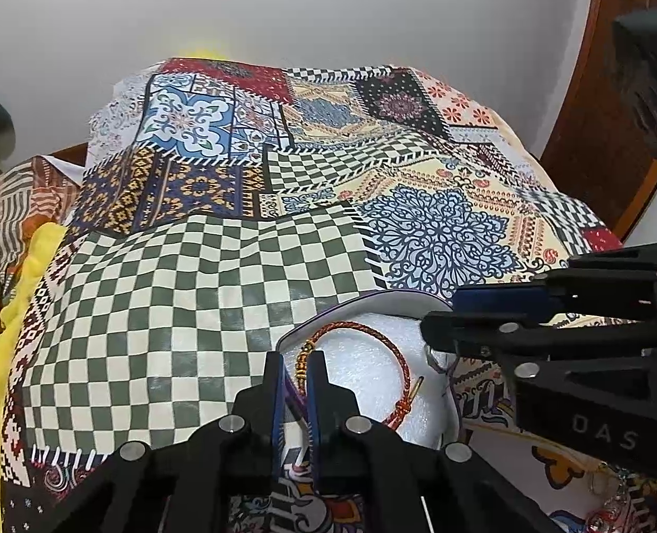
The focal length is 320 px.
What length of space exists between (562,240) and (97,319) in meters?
0.362

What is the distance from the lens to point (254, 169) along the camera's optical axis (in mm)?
351

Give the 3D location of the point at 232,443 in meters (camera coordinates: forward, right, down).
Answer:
(0.068, -0.023, 0.043)

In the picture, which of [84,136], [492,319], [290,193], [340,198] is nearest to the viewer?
[492,319]

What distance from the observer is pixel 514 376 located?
75 millimetres

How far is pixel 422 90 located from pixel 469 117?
115 mm

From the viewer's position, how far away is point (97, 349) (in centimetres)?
15.1

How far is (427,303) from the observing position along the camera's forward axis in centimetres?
17.4

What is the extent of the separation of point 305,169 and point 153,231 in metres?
0.195

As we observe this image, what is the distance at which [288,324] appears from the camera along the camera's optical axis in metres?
0.190

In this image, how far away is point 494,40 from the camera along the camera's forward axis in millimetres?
1174

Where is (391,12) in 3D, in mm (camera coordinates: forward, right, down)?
(1024, 294, -1061)

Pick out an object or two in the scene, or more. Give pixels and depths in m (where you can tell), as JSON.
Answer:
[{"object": "wooden headboard", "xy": [611, 100]}, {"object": "red braided bracelet", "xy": [383, 344]}, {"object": "small box", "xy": [402, 298], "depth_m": 0.177}]

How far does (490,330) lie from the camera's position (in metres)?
0.111

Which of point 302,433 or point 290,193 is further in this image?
point 290,193

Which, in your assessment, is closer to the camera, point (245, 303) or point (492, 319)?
point (492, 319)

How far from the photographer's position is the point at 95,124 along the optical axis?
345 mm

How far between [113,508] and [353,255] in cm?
19.7
